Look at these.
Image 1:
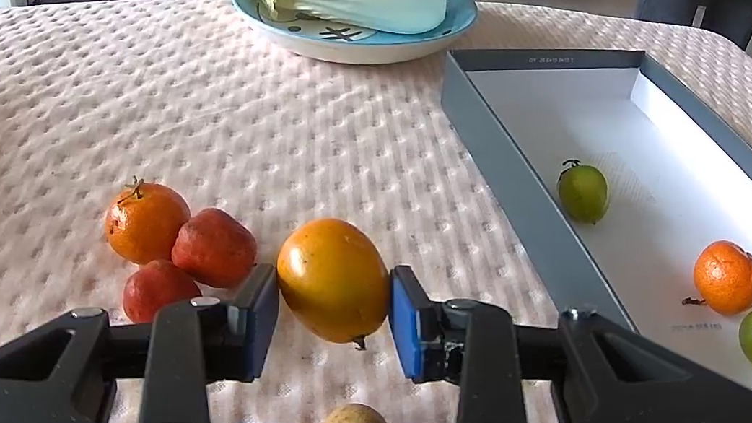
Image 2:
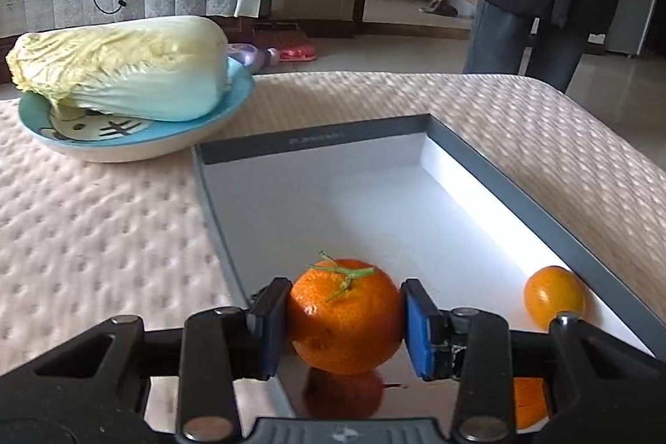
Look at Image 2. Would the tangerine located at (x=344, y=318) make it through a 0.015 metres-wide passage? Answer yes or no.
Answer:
No
